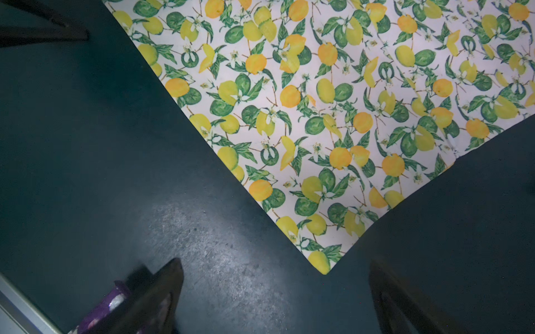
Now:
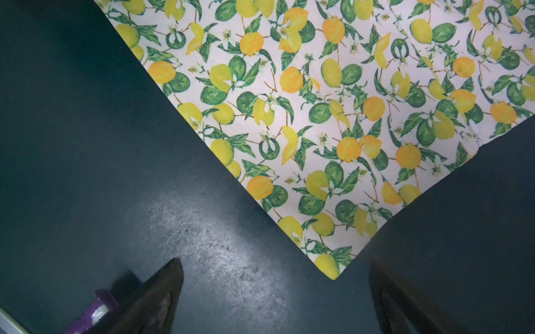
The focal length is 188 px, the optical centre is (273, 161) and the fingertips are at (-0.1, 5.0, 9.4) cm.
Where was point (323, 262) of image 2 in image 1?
[316, 259]
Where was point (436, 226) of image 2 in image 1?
[418, 228]
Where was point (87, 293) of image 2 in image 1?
[103, 284]
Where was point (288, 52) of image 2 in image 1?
[288, 72]
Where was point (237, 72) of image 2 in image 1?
[243, 88]
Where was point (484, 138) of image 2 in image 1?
[460, 151]
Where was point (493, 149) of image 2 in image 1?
[468, 161]
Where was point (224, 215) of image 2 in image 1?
[229, 215]
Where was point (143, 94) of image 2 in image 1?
[159, 108]
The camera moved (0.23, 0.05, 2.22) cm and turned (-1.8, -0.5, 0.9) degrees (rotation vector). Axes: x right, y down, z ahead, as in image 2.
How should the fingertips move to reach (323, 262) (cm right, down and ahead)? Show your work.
Match in image 1: (316, 259)
Lens distortion: small
Corrected for the turn = (316, 259) rotated by (1.8, 0.5, -0.9) degrees = (319, 251)
Shift in y = 251 - 262 = -11 px
Pixels from centre = 251 - 161 = 90 px
Depth = (focal length * move down - pixels from centre * move ahead) / shift = (188 * 0.05 - 90 * 2.22) / (-11) = (9.4 - 199.8) / (-11) = -190.4 / (-11) = 17.3 cm
Right of the camera: about 4.7 cm
Down from the camera: about 8.7 cm
Offset = (right, down, depth) - fingertips = (4.7, 8.7, 17.3) - (-0.1, 5.0, 9.4) = (4.8, 3.7, 7.9) cm
Between the fingers? no
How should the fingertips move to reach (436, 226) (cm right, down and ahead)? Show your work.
Match in image 1: (418, 228)
Lens distortion: small
Corrected for the turn = (418, 228) rotated by (1.8, 0.5, -0.9) degrees = (420, 220)
Shift in x = 420 - 436 = -16 px
Pixels from centre = 420 - 273 = 147 px
Depth = (focal length * move right - pixels from centre * move ahead) / shift = (188 * 0.23 - 147 * 2.22) / (-16) = (43.24 - 326.34) / (-16) = -283.1 / (-16) = 17.7 cm
Right of the camera: about 15.4 cm
Down from the camera: about 5.7 cm
Offset = (right, down, depth) - fingertips = (15.4, 5.7, 17.7) - (-0.1, 5.0, 9.4) = (15.5, 0.7, 8.3) cm
Between the fingers? no
